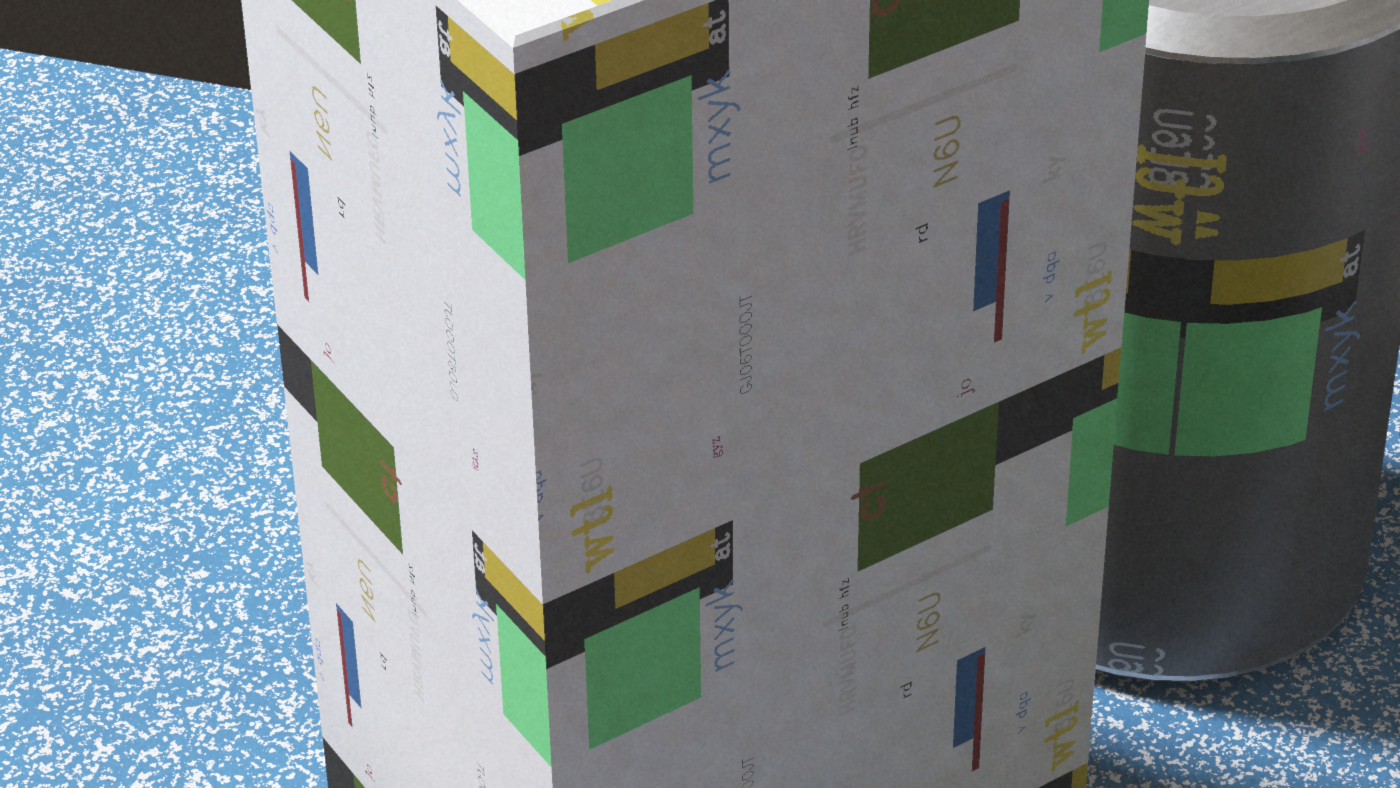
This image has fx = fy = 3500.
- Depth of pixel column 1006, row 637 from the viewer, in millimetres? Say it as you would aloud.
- four hundred fifty-nine millimetres
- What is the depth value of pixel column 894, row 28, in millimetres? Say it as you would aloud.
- three hundred eighty-six millimetres
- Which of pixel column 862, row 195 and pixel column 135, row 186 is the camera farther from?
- pixel column 135, row 186
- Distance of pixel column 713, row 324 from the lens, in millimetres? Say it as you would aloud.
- three hundred ninety-five millimetres
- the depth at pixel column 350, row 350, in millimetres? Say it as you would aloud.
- four hundred twenty-seven millimetres
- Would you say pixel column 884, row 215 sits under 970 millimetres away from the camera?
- yes
